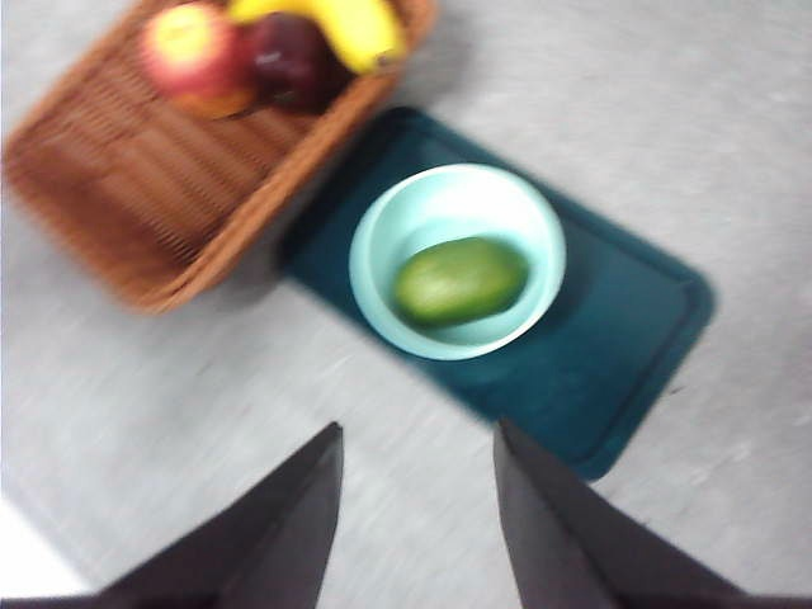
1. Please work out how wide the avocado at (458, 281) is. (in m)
0.050 metres
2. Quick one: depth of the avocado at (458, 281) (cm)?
33.5 centimetres
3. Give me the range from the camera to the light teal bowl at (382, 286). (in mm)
360 millimetres
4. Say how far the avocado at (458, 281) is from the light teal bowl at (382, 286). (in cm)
5.2 centimetres
